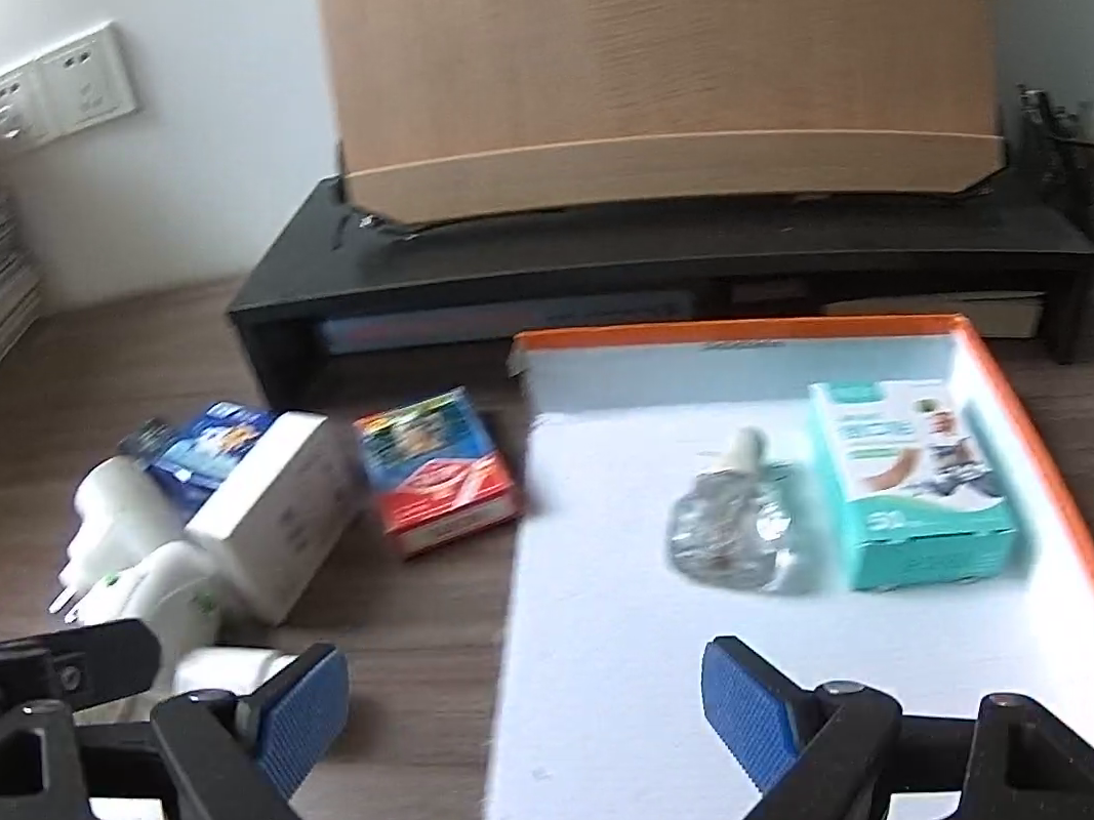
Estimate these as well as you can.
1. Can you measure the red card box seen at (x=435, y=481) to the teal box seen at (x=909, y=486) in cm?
about 20.9 cm
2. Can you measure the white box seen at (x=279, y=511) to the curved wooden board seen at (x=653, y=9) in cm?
about 32.0 cm
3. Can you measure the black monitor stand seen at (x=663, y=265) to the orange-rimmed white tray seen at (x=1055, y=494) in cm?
about 21.1 cm
